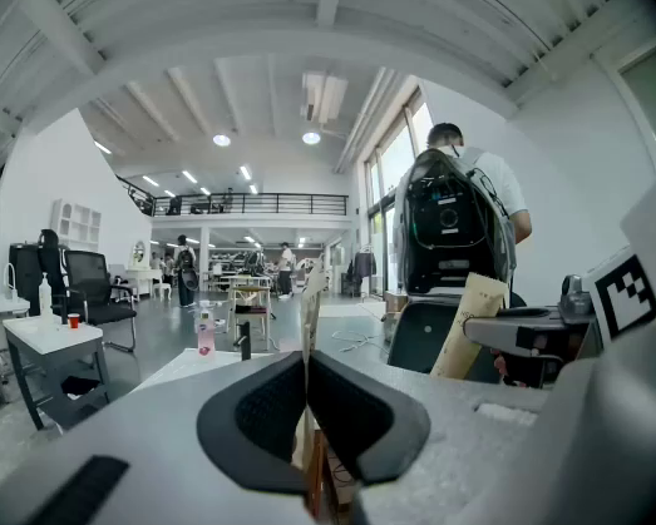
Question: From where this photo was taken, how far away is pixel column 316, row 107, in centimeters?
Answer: It's about 403.9 centimeters away.

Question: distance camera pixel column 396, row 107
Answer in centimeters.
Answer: Estimated at 337.5 centimeters.

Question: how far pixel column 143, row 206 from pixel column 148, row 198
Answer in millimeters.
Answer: I'd say 385 millimeters.

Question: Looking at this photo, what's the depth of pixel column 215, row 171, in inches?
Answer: It's about 224.1 inches away.

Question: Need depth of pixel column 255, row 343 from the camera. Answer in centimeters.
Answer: Around 195.2 centimeters.

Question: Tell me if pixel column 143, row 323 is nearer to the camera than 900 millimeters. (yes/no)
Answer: No.

